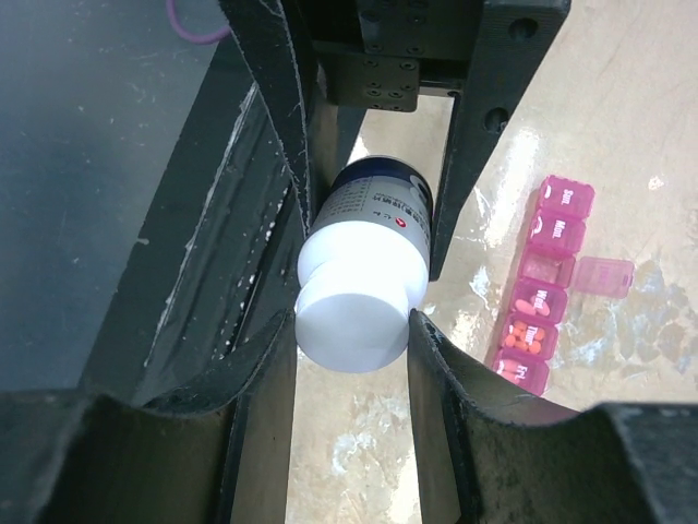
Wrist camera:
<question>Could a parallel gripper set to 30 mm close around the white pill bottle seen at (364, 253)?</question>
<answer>No</answer>
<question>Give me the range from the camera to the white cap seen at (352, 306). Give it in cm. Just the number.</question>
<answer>13.5</answer>
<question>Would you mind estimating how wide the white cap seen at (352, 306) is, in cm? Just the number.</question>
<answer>3.6</answer>
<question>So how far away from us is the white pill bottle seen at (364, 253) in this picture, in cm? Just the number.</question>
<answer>14.8</answer>
